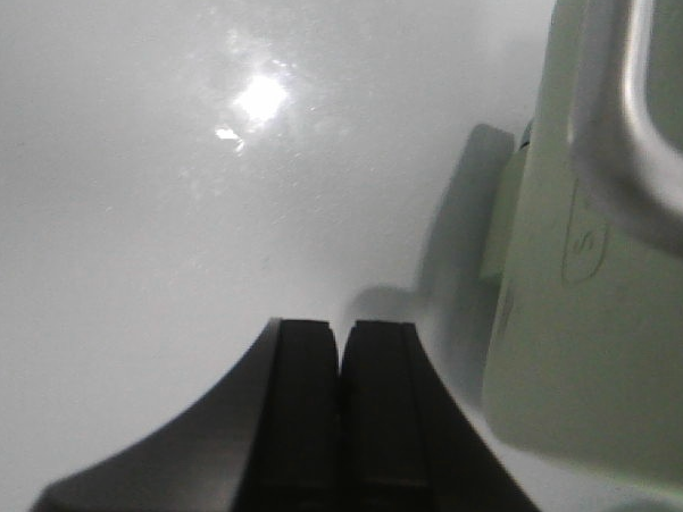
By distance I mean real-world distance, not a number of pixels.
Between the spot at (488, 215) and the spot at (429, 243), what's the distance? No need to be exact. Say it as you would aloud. Fifty millimetres.
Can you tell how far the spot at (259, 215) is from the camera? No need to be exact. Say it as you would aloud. Three hundred thirty-three millimetres.
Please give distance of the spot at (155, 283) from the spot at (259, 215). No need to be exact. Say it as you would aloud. Seventy-one millimetres.
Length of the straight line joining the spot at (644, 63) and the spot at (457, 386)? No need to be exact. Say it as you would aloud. Two hundred forty-six millimetres.
